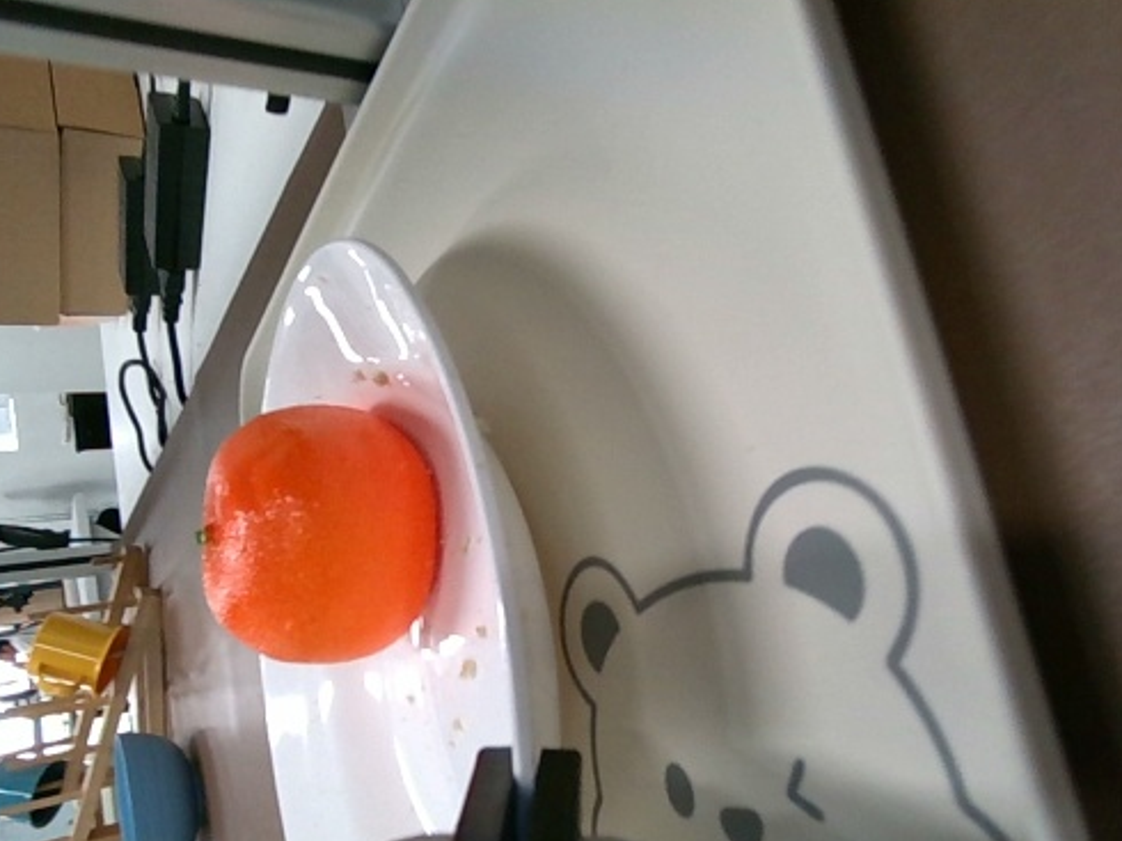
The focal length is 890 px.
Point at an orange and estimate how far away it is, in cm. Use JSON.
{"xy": [319, 537], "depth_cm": 22.4}
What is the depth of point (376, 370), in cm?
24.7
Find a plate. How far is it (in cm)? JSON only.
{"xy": [381, 732], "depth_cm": 29.8}
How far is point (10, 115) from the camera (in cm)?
70.9
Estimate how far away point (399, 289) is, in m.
0.19
